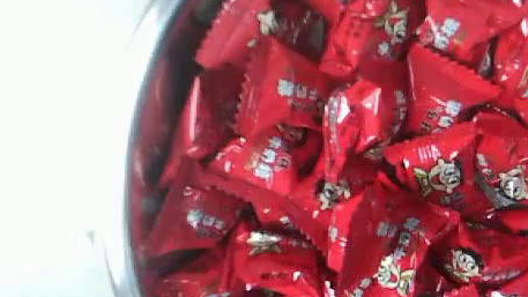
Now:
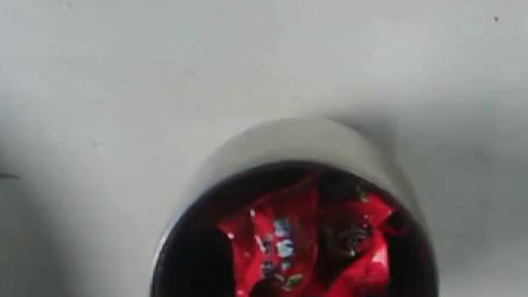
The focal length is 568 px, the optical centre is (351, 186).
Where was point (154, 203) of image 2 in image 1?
out of view
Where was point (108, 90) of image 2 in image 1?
out of view
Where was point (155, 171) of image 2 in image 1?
out of view
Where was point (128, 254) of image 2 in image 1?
out of view
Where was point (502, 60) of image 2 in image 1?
out of view
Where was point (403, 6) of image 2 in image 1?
out of view
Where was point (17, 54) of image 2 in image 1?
out of view
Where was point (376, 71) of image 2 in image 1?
out of view
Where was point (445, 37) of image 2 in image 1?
out of view
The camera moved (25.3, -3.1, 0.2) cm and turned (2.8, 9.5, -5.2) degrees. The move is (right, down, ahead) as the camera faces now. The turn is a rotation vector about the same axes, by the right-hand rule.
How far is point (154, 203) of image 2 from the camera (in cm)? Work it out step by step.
Match in image 1: out of view, so can't triangulate
Depth by eye ≈ 20.4 cm
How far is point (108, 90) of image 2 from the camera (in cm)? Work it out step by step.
Match in image 1: out of view, so can't triangulate
Depth by eye ≈ 19.4 cm
